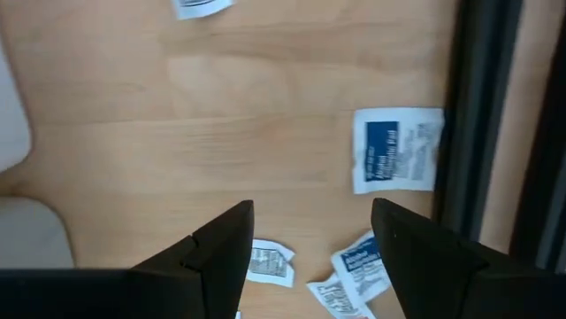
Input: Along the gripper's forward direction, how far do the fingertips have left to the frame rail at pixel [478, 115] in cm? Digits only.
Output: 5.1
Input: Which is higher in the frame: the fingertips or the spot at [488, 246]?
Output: the fingertips
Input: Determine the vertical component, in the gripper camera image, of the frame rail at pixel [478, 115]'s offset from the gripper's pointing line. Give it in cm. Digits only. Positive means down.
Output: -2.6
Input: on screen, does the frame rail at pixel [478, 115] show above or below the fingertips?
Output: above
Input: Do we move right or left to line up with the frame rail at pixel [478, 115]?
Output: right
